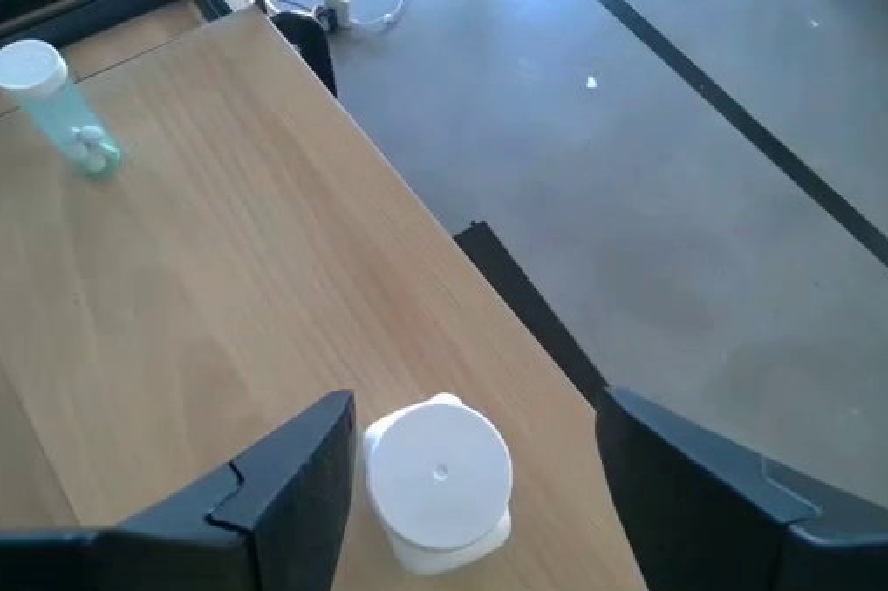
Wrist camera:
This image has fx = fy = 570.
### How far left or right should I steer the arm to line up with the small white-capped bottle @ 30,77?
left by 16.7 cm

### vertical distance from gripper axis to the white bottle @ 433,445 (end-effector frame)?
down by 3.1 cm

### How far ahead of the fingertips is the small white-capped bottle @ 30,77, measured along the gripper's pointing direction?
14.1 cm

### how far ahead along the gripper direction is the white bottle @ 433,445
3.6 cm

